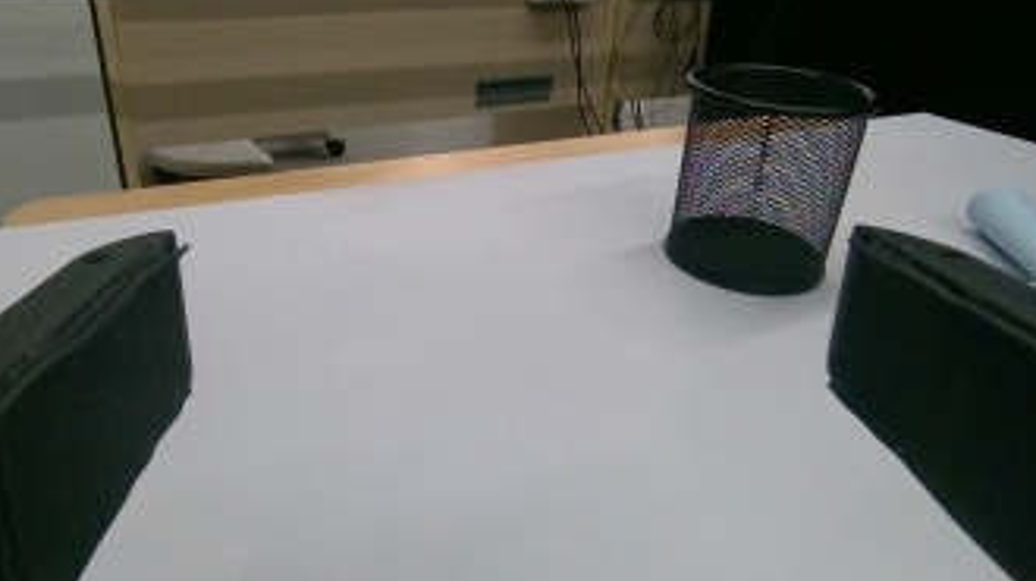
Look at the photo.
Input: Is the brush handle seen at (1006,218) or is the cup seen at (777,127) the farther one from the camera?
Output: The brush handle
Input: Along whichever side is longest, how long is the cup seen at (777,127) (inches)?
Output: 5.0 inches
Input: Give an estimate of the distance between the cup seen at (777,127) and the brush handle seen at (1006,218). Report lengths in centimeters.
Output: 20.1 centimeters
